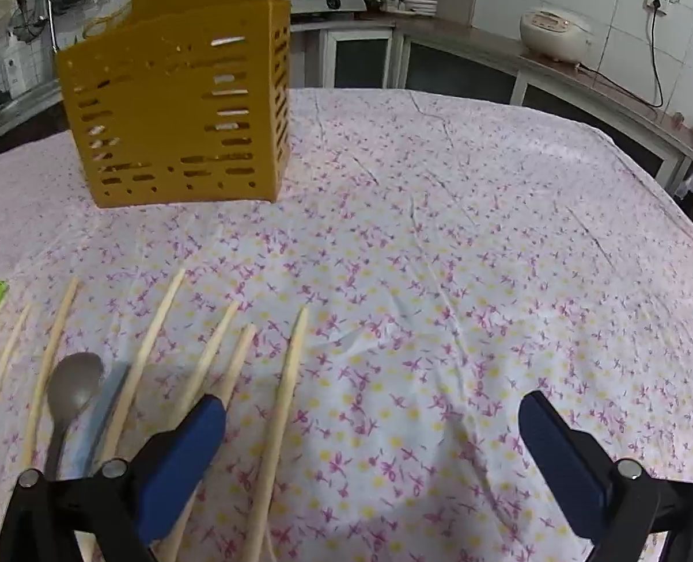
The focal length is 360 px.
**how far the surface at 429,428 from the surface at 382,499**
My estimate is 3.7 cm.

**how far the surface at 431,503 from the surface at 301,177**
My estimate is 23.2 cm.

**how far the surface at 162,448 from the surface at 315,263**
My estimate is 14.1 cm.

